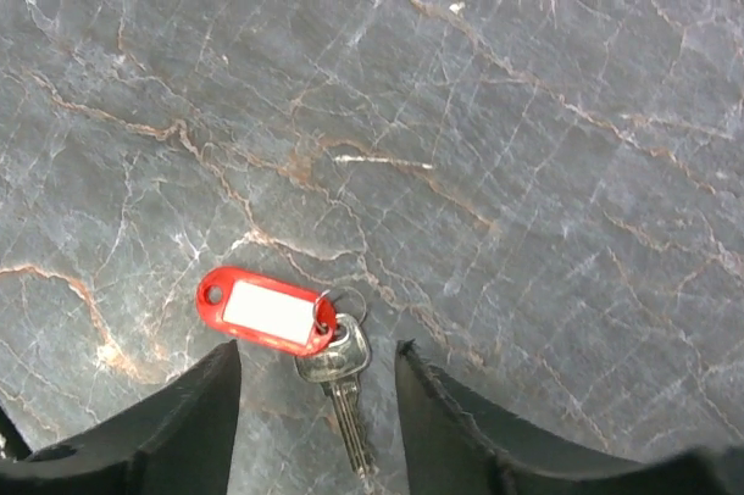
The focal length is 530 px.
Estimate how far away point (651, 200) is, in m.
0.17
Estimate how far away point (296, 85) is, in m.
0.18
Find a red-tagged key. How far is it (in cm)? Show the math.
Location: (255, 307)
Opposite edges: (197, 289), (334, 332)
Apparent size = sqrt((334 - 197)**2 + (332 - 289)**2) = 144 px
Actual size ~ 4.9 cm
Depth = focal length * actual size / apparent size = 530 * 4.9 / 144 = 18.0 cm
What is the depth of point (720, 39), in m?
0.17
